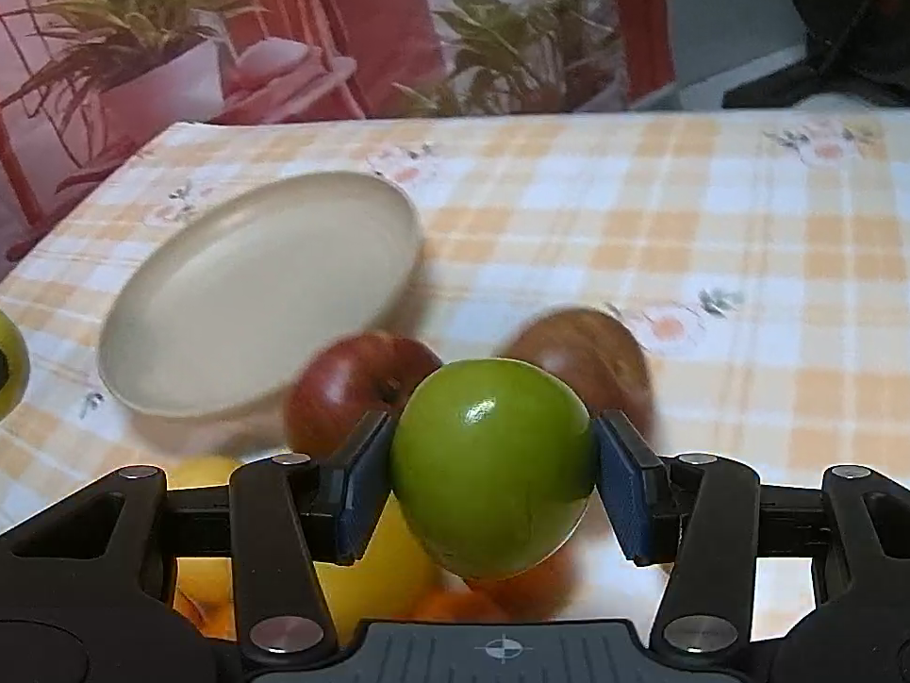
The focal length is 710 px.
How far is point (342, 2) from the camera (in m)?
0.775
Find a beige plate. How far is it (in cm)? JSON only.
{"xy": [304, 261], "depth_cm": 40.4}
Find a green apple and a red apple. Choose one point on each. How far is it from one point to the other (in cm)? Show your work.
Green apple: pixel (492, 453), depth ≈ 12.1 cm
Red apple: pixel (367, 372), depth ≈ 24.6 cm
Difference across the image ≈ 4.5 cm
Depth difference = 24.6 - 12.1 = 12.5 cm
Straight-line distance = sqrt(difference across the image^2 + depth difference^2) = sqrt(4.5^2 + 12.5^2) = 13.3 cm
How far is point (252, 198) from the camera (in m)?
0.443
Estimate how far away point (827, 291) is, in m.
0.292
